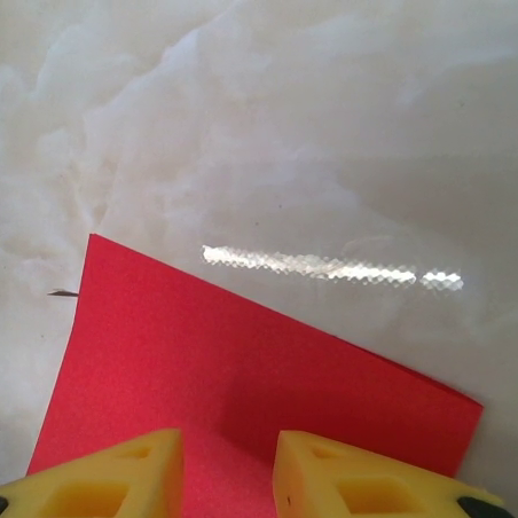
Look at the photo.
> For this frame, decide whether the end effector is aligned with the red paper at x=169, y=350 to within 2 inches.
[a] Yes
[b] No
a
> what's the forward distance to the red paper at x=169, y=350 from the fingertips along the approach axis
20 millimeters
